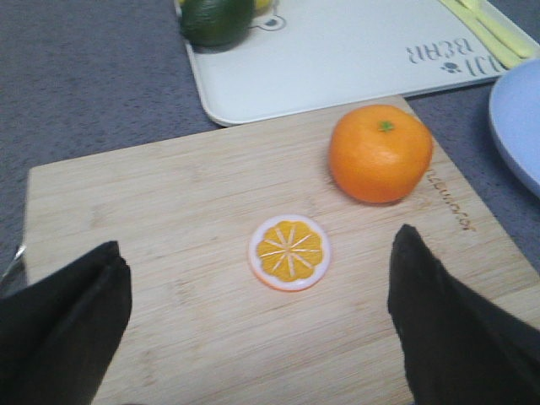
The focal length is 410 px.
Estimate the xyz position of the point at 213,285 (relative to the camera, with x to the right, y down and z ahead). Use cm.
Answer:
(-3.7, 6.6, 27.0)

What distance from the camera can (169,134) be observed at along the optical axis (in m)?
0.374

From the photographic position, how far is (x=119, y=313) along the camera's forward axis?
10.1 cm

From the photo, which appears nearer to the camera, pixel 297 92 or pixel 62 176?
pixel 62 176

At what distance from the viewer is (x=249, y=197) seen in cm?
31.6

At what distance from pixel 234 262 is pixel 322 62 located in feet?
0.852

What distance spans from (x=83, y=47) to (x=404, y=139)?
1.179 ft

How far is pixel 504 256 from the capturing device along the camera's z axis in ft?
0.950

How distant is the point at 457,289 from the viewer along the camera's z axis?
0.082 m

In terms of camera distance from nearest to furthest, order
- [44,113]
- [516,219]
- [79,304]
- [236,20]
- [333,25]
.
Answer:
[79,304], [516,219], [44,113], [236,20], [333,25]

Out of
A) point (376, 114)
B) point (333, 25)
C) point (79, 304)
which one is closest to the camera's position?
point (79, 304)

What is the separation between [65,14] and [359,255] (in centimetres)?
44.6

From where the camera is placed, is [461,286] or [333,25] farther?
[333,25]

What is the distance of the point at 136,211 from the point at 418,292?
246 millimetres

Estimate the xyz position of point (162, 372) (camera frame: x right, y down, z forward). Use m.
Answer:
(-0.061, 0.107, 0.237)

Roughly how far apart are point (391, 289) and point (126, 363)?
0.188 meters

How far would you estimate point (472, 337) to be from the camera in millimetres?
75

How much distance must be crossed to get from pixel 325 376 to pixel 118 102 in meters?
0.304

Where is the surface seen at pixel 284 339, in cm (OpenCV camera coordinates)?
(0.9, 9.4, 25.0)

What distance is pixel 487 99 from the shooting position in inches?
16.33

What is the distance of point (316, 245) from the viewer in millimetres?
288

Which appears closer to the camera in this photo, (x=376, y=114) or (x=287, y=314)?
(x=287, y=314)

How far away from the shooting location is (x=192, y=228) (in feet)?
0.971
